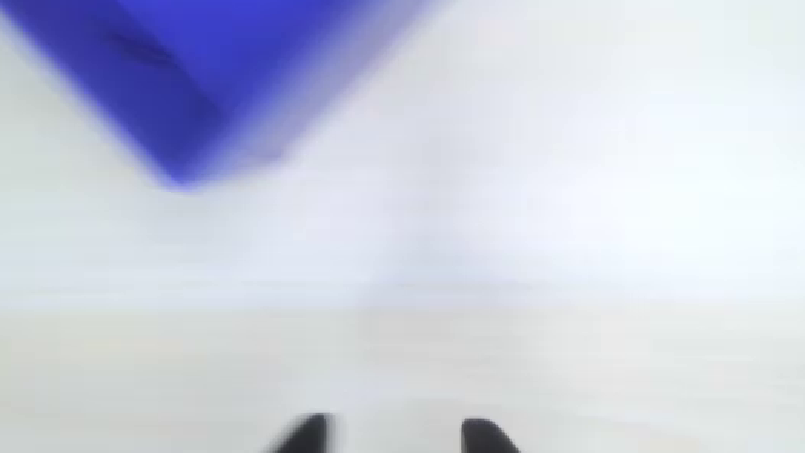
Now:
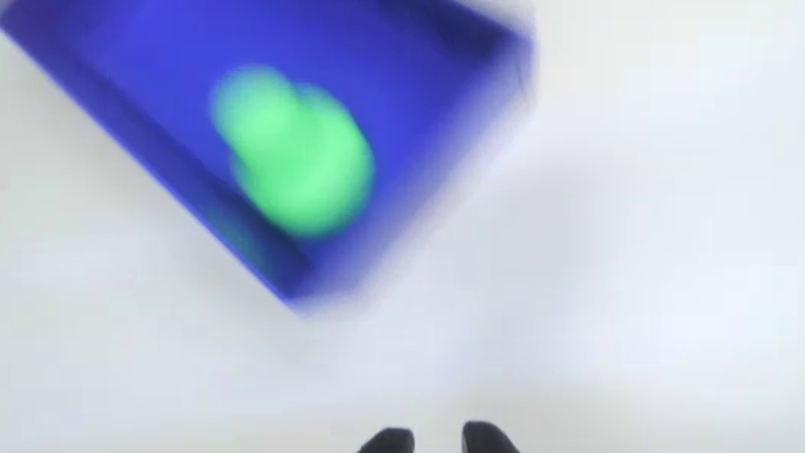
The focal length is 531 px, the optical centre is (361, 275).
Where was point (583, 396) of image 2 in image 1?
[552, 327]
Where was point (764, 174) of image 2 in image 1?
out of view
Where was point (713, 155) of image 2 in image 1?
[766, 77]
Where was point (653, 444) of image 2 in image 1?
[612, 387]
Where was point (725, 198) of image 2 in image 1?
[764, 132]
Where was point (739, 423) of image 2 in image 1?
[704, 379]
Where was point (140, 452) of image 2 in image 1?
[21, 307]
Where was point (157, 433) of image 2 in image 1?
[44, 289]
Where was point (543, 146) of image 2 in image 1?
[579, 17]
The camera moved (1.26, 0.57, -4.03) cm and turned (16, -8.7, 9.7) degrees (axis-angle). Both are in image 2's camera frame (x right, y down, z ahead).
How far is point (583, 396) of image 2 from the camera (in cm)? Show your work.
In image 1: (552, 327)
Lens distortion: small
Without the rotation = (552, 327) rotated by (-16, 8.7, -9.7) degrees = (686, 448)
Disparity in x = 686 − 583 = 103 px
Pixels from centre = 686 − 361 = 325 px
Depth = (focal length × move right − pixels from centre × move ahead) / disparity = (531 × 1.26 − 325 × (-4.03)) / 103 = (669.06 − (-1309.75)) / 103 = 1978.81 / 103 = 19.2 cm
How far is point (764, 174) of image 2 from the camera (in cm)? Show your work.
In image 1: out of view, so can't triangulate
Estimated depth ≈ 19.9 cm
